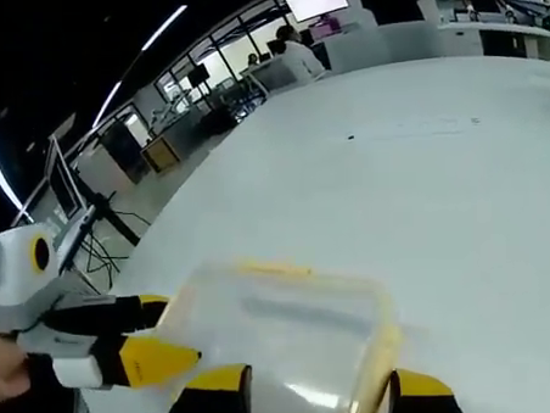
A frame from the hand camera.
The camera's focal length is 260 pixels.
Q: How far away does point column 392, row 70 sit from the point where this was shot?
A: Around 690 millimeters.
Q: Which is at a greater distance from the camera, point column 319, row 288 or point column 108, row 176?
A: Point column 108, row 176.
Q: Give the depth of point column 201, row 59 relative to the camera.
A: Around 4900 millimeters.
